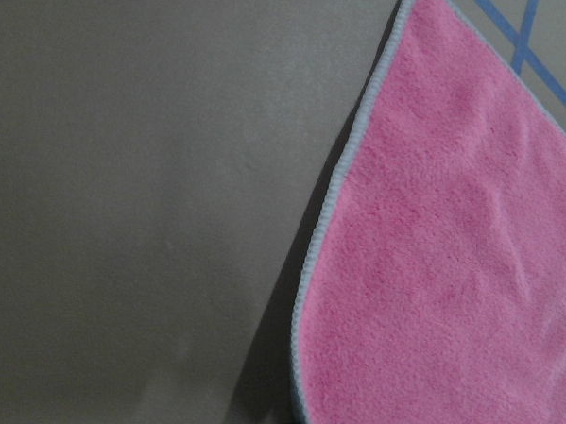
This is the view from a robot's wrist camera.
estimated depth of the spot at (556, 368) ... 265 mm
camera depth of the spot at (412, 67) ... 217 mm
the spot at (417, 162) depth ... 212 mm
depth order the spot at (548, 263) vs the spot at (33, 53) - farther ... The spot at (548, 263)
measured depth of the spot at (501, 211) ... 245 mm
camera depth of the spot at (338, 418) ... 177 mm
